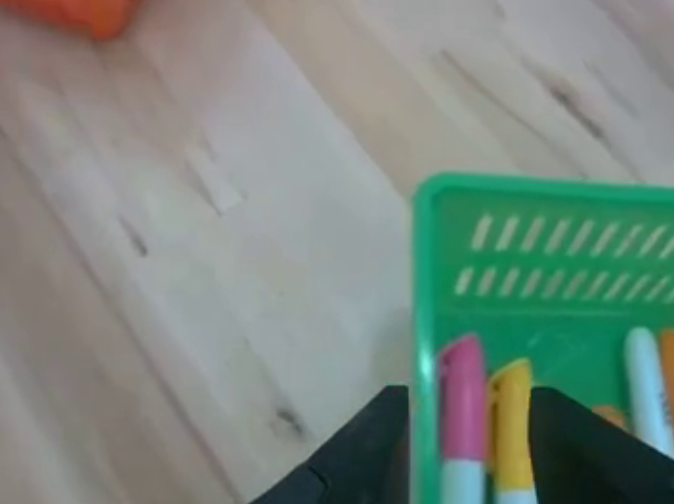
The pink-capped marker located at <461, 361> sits 168 mm from the camera.
